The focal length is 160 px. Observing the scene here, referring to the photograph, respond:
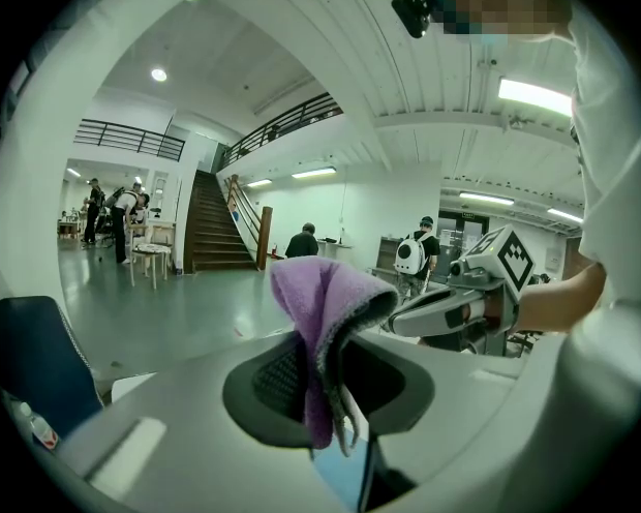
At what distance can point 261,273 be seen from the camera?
2789 millimetres

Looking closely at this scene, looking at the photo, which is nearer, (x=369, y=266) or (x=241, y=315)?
(x=241, y=315)

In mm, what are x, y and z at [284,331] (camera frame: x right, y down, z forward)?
(-303, 638, 1240)

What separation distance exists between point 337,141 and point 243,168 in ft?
9.56

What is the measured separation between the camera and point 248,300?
66.44 inches

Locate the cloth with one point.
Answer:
(325, 305)

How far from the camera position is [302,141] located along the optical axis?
246.7 cm

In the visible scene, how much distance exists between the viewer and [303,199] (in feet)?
13.07

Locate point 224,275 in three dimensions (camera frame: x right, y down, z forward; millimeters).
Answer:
(-1527, 314, 2270)

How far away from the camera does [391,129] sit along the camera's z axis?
1.56 meters

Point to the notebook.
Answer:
(339,477)

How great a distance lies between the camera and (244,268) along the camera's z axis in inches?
112.15

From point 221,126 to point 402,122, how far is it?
7278mm

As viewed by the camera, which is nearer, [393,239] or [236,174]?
[393,239]

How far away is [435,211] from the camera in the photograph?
7.665 ft

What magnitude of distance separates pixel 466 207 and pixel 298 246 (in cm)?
432.9

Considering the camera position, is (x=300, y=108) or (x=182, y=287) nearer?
(x=182, y=287)

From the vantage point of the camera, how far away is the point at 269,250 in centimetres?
479.6

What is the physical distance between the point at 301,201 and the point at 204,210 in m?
2.49
